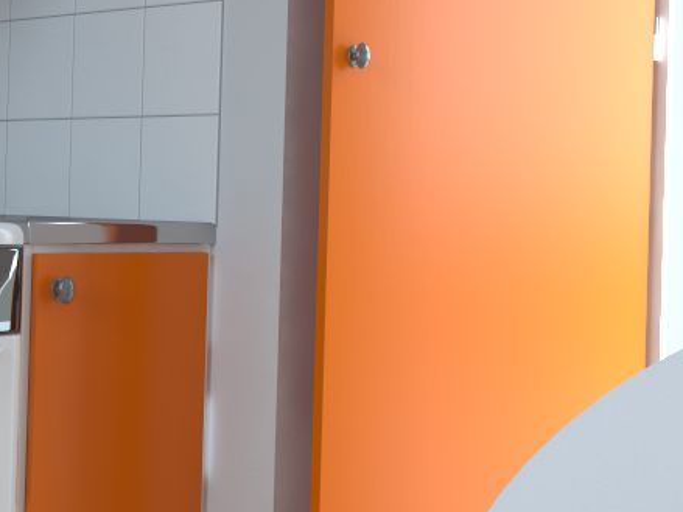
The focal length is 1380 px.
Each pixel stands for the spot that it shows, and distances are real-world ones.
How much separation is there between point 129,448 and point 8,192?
69 centimetres

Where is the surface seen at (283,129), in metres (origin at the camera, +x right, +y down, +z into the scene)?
(-0.09, -0.20, 2.17)

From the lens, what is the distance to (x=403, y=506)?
2.23 metres

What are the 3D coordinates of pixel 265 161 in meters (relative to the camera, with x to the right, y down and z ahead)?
(-0.12, -0.15, 2.19)

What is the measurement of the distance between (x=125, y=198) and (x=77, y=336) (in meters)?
0.40

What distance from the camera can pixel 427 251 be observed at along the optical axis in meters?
2.25

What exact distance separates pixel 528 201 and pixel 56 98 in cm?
87

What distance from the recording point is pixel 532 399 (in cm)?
246

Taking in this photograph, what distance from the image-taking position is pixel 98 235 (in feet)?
6.84

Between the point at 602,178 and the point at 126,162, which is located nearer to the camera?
the point at 126,162

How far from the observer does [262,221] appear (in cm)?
220

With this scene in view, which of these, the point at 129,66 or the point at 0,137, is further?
the point at 0,137

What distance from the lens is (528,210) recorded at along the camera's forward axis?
7.97 feet

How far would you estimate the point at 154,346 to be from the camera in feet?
7.14

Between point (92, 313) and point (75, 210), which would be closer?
point (92, 313)

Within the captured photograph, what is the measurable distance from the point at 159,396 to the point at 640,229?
103 centimetres

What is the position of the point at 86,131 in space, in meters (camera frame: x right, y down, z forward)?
(-0.45, -0.22, 2.47)

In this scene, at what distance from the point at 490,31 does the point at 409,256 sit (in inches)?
16.8

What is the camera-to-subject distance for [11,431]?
6.51 feet

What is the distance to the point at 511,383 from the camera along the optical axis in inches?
95.1

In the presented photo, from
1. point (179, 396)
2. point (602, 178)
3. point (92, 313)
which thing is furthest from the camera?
point (602, 178)

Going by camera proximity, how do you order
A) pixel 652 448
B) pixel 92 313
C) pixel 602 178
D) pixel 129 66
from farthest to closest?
pixel 602 178 > pixel 129 66 > pixel 92 313 > pixel 652 448

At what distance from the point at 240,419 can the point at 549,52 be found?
85 centimetres
